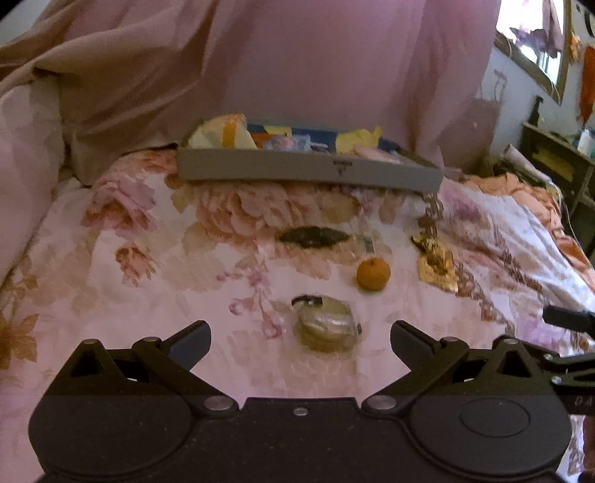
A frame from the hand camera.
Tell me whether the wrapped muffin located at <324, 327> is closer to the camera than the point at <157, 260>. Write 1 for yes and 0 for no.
1
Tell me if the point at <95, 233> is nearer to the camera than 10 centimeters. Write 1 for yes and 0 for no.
0
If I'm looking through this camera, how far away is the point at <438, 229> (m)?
Depth: 0.406 meters.
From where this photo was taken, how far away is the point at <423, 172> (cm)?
Looks like 33.3 centimeters.
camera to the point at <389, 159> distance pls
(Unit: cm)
It's about 33.9 centimeters away.
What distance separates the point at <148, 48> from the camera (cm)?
Looks like 26.0 centimeters.
